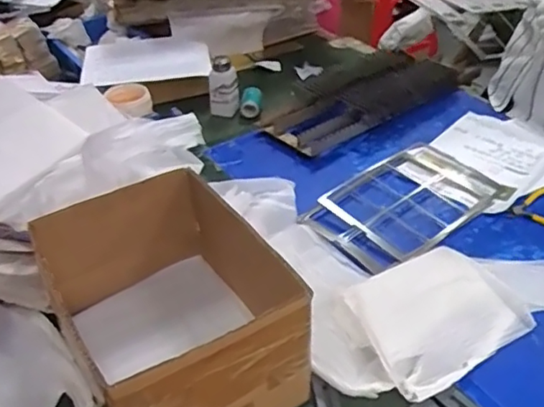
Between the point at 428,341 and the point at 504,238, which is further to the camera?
the point at 504,238

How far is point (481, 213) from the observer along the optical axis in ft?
3.260

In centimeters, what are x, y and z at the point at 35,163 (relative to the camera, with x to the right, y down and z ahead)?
(-37.8, -6.4, 90.5)

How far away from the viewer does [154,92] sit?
1.265 metres

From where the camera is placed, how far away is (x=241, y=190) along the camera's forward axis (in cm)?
91.7

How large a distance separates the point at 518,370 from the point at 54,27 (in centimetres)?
133.6

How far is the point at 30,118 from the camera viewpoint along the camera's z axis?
90.1 centimetres

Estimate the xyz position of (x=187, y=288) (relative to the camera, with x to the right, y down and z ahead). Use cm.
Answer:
(-12.3, 12.4, 82.8)

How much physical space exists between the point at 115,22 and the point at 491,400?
4.164 feet

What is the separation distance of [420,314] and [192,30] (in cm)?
101.7

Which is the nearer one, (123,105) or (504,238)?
(504,238)

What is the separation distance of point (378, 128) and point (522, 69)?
325 mm

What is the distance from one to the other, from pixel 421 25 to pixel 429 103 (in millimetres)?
199

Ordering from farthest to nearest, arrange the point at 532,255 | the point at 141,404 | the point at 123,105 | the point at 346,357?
the point at 123,105 > the point at 532,255 > the point at 346,357 > the point at 141,404

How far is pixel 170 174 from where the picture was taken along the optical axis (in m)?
0.779

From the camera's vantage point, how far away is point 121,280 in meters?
0.823

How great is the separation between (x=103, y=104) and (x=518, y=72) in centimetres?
84.8

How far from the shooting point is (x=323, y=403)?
2.329 feet

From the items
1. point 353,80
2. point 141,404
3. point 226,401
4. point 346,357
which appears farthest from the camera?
point 353,80

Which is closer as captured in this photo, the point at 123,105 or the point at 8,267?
the point at 8,267

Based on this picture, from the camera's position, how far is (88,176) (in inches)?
33.09

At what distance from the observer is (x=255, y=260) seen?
889mm

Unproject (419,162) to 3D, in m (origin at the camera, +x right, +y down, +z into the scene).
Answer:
(0.281, -0.078, 1.113)
